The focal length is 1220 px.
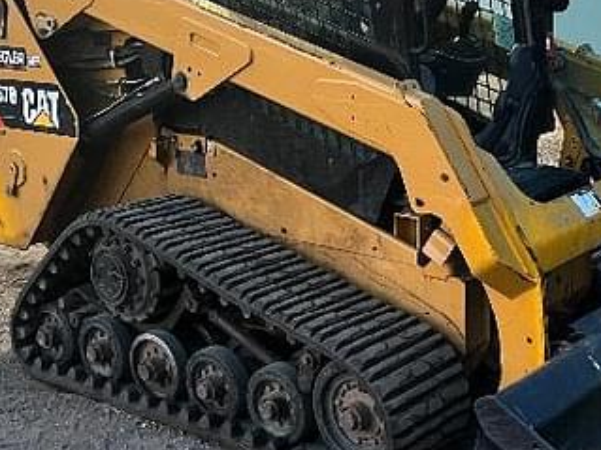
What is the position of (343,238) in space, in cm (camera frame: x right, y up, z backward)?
(15, -4, -415)

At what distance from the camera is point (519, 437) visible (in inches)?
120

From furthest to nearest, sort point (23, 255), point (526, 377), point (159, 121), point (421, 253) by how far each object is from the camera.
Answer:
point (23, 255) > point (159, 121) > point (421, 253) > point (526, 377)

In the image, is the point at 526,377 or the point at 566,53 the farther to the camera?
the point at 566,53

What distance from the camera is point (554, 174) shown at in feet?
13.8

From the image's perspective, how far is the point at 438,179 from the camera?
361 centimetres

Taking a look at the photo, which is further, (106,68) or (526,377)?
(106,68)

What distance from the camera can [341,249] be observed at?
4.17m

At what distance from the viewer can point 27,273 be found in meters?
6.55

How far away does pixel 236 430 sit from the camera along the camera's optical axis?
13.6 ft

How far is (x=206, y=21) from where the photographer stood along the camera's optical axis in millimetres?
4183

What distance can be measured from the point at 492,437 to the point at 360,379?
0.65 meters

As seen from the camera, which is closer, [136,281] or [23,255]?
[136,281]

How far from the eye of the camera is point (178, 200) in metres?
4.64

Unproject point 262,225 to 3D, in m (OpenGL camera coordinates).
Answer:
(-0.13, 0.00, -4.45)

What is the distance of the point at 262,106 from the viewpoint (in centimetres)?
433

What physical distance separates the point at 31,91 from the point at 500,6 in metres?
1.90

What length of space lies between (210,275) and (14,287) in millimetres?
2546

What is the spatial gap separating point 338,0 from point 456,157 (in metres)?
0.86

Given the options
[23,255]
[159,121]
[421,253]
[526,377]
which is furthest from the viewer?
[23,255]

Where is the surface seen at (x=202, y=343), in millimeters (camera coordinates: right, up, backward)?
(-336, -411, -4398)

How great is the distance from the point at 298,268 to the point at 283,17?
2.94ft

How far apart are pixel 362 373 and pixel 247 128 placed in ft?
3.81
